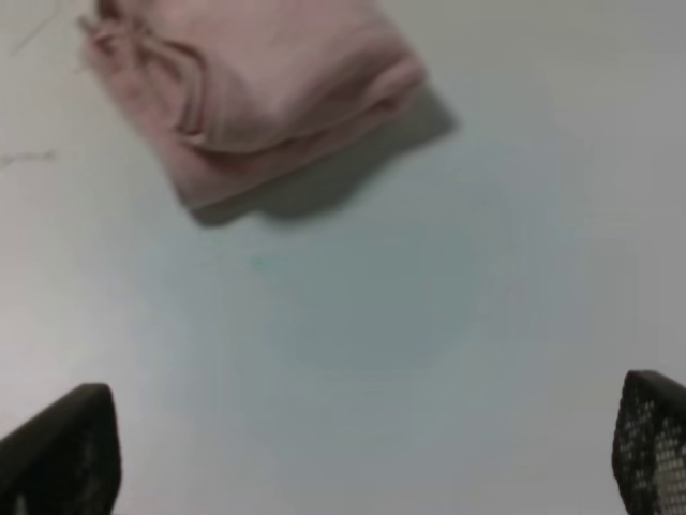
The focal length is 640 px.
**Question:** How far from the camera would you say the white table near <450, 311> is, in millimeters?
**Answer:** 388 millimeters

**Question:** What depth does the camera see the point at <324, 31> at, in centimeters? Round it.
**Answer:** 42 centimeters

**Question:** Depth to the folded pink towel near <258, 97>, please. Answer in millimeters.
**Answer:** 391 millimeters

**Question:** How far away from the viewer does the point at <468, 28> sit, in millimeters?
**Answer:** 490 millimeters

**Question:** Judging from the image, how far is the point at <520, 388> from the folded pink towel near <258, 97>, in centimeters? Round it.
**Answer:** 23 centimeters

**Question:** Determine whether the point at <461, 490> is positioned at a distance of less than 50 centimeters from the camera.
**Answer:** Yes

